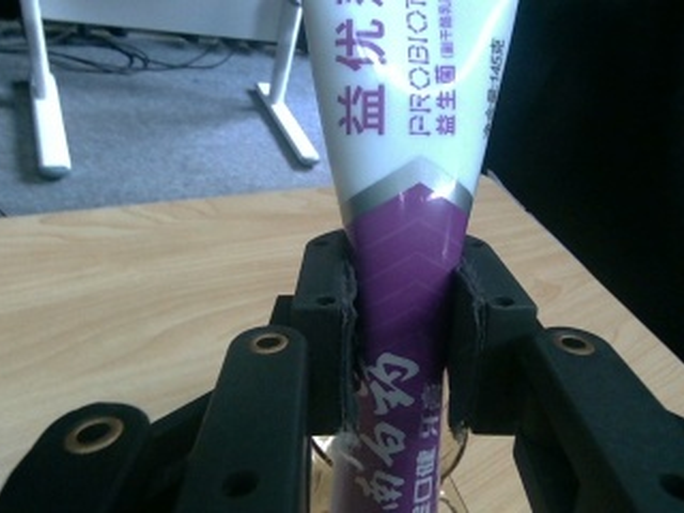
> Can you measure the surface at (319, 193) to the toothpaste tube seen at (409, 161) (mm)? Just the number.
384
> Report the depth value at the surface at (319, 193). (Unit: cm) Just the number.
46
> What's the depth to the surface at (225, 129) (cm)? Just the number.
157
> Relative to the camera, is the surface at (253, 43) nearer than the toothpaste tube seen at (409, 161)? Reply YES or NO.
NO
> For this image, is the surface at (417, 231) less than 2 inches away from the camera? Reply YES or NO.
NO
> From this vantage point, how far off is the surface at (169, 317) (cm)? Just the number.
32
